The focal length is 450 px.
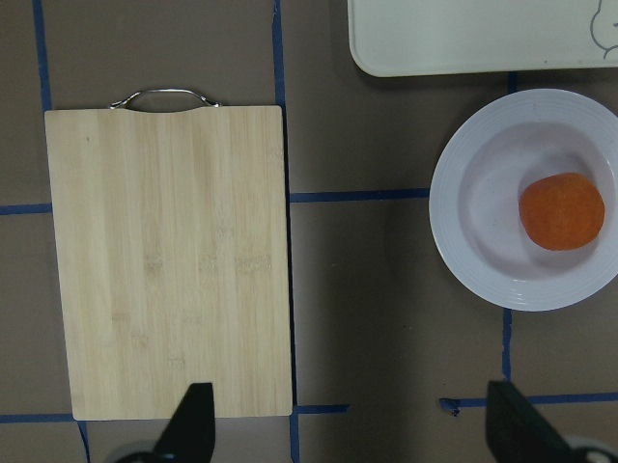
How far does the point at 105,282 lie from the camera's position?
0.488 metres

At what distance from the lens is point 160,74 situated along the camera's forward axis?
45.7 cm

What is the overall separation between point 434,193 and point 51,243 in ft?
1.346

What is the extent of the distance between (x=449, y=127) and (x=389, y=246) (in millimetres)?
140

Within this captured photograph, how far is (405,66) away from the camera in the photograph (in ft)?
1.493

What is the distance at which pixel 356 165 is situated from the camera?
1.564 feet

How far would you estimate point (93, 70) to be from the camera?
0.456 meters

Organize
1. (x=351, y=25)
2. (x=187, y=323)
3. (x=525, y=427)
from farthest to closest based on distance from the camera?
(x=187, y=323), (x=351, y=25), (x=525, y=427)

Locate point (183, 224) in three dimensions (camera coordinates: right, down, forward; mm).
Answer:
(-140, -6, 477)

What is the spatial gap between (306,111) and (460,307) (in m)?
0.274

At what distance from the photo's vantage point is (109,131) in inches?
18.19

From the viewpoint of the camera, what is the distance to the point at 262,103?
463 millimetres

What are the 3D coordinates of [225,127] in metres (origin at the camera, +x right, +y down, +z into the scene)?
(-0.093, -0.105, 0.462)

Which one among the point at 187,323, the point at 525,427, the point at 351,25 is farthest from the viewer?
the point at 187,323

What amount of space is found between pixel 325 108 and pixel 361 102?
37 mm

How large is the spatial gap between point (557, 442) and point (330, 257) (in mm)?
385

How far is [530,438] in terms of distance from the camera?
119mm

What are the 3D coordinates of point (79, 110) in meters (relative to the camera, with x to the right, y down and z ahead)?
(-0.241, -0.122, 0.459)

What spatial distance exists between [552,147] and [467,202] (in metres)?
0.106

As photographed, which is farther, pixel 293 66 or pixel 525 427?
pixel 293 66

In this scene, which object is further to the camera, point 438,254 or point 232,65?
point 438,254

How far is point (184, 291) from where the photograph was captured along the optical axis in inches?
19.28
